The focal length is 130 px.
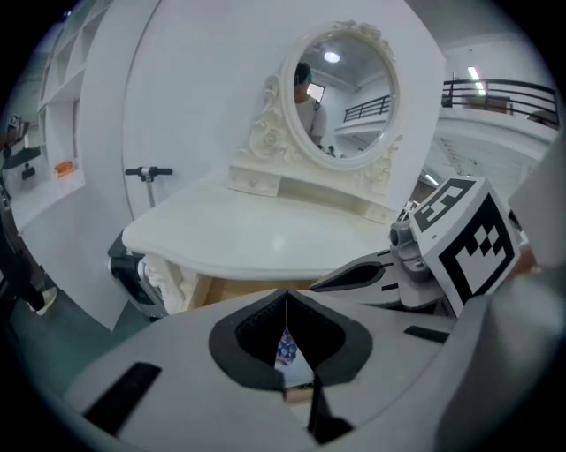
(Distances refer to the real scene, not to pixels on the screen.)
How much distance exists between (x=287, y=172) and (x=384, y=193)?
526 mm

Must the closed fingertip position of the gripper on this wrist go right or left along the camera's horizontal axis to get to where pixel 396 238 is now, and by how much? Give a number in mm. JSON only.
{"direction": "right", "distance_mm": 103}

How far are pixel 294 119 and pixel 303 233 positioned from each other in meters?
0.404

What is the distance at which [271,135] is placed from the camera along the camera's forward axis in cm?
42.1

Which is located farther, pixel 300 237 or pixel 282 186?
pixel 282 186

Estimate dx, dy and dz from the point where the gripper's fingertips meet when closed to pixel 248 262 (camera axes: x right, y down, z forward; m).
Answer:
(-0.062, 0.006, 0.087)

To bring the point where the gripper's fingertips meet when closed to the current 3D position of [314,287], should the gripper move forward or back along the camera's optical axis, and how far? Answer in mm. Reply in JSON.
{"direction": "forward", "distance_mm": 34}

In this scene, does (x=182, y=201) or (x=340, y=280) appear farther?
(x=182, y=201)

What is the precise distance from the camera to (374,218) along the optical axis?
516 mm

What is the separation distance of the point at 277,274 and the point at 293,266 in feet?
0.098

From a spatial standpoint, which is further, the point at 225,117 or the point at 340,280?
the point at 225,117

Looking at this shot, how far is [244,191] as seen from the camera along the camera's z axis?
1.372 ft

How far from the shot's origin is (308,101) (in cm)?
39.6

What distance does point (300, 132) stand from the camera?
1.399 feet

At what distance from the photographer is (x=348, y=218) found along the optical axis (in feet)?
1.528

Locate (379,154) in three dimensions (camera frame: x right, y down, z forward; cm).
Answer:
(41.9, -30.4, 47.2)

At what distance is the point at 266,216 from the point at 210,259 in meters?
0.180

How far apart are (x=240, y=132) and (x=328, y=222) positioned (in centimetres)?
45.6

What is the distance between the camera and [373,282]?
0.331 feet

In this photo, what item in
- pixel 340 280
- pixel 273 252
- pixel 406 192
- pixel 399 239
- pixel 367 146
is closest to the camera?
pixel 399 239

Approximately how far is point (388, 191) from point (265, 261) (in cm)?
74.6

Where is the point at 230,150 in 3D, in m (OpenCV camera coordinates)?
(-0.210, -0.289, 0.462)

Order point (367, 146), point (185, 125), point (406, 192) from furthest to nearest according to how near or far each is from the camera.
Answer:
point (406, 192) > point (367, 146) > point (185, 125)

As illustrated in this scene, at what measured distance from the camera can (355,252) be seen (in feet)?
0.950

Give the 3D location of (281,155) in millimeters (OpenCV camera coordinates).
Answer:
(-10, -261, 474)

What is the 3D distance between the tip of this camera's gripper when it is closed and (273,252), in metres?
0.123

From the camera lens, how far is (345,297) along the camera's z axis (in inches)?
4.09
